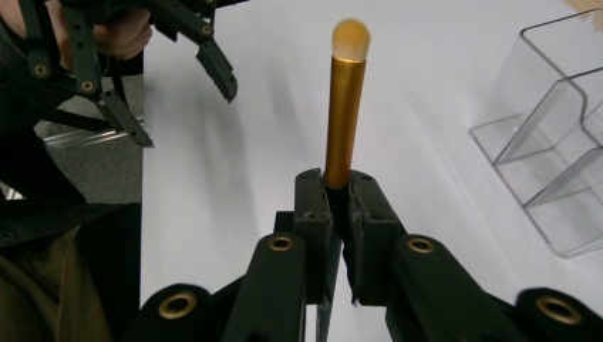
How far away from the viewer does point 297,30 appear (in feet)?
1.275

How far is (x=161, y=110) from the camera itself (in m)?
0.349

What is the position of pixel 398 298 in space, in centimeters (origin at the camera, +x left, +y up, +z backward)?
(-2.2, -2.8, -6.9)

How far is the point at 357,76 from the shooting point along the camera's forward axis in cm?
7.7

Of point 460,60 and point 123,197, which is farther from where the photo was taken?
point 123,197

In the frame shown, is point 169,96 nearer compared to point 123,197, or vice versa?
point 169,96

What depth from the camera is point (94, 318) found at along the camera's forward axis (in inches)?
12.80

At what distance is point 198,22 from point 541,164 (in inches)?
10.06

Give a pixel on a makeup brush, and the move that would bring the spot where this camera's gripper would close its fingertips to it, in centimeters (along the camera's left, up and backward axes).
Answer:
(346, 121), offset (-0.3, 2.0, 2.9)

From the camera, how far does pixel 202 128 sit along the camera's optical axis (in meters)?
0.327

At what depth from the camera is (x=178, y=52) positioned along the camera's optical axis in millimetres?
398

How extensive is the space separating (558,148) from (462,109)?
0.377ft

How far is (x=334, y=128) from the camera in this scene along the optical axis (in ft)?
0.279

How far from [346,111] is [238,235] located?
0.203 meters

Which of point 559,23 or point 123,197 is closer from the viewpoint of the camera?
point 559,23

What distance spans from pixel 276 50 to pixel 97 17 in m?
0.209

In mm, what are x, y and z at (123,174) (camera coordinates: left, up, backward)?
(640, -13, -1106)

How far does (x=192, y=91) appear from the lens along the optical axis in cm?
35.7
